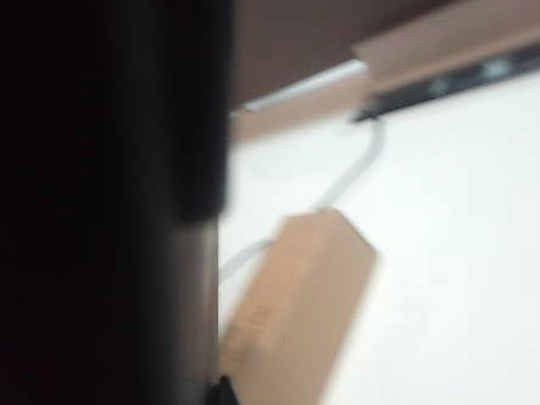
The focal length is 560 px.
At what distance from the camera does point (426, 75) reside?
0.658 metres

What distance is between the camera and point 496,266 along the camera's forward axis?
0.401 metres

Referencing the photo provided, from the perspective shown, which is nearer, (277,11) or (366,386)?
(366,386)

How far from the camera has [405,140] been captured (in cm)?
58.9

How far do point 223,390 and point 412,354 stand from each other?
12.95 inches

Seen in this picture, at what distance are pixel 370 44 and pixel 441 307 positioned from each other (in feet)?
1.347

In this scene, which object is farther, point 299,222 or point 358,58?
point 358,58

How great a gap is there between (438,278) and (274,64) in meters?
0.530

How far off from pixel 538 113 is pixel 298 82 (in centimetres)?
45.1

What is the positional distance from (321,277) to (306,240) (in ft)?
0.102

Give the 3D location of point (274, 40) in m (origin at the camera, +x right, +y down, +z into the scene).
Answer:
(0.007, -0.241, 0.823)

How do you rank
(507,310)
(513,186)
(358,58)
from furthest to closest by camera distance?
(358,58), (513,186), (507,310)

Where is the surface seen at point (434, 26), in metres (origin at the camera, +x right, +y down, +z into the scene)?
(0.189, -0.203, 0.649)

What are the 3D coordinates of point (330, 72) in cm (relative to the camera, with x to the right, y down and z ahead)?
(9.1, -19.8, 85.0)

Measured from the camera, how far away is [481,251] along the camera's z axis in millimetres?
418

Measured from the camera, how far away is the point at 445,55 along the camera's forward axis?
664 mm

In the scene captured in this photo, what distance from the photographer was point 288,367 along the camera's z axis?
0.404 meters

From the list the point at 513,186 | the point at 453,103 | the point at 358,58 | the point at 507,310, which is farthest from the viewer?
the point at 358,58

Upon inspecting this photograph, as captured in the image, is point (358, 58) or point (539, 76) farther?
point (358, 58)

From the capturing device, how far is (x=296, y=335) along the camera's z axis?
0.415 metres

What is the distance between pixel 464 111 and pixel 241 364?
334 mm

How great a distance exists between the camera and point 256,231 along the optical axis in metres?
0.658

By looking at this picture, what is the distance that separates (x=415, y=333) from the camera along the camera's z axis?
1.331 ft
